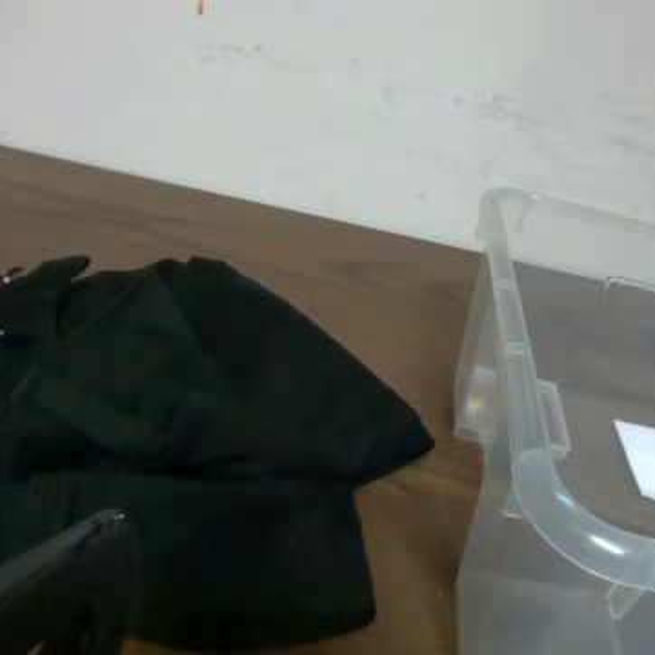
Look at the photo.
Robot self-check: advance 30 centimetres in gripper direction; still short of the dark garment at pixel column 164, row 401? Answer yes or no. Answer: no
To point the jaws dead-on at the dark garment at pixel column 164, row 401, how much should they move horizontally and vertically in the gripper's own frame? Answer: left 0.100 metres, down 0.061 metres
